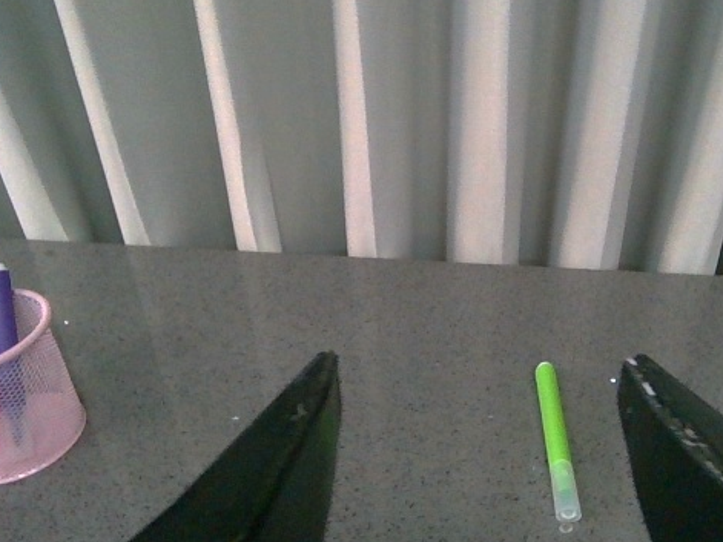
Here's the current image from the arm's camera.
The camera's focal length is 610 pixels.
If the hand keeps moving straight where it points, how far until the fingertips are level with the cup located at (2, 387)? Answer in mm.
197 mm
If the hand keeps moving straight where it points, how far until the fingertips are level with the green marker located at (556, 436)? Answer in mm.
220 mm
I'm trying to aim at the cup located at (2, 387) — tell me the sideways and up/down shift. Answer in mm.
left 264 mm, then down 197 mm
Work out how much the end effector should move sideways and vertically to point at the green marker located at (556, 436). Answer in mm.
right 86 mm, then down 262 mm
